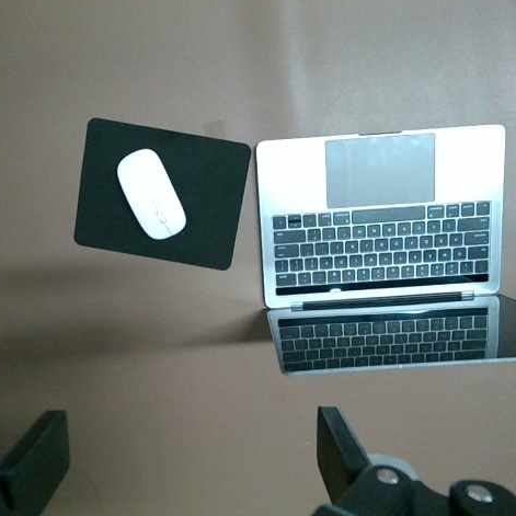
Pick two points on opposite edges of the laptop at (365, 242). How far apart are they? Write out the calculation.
Actual span ≈ 30.1 cm
Edges: (262, 242), (501, 242)
Span in pixels = 501 - 262 = 239 px
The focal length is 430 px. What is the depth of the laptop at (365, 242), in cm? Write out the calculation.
Distance = focal length · actual span / span in pixels = 430 · 30.1 / 239 = 54.2 cm
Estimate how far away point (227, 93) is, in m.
0.514
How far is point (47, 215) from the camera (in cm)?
54.3
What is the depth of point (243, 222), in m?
0.538
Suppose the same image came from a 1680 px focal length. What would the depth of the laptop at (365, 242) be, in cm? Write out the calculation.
Distance = focal length · actual span / span in pixels = 1680 · 30.1 / 239 = 211.6 cm
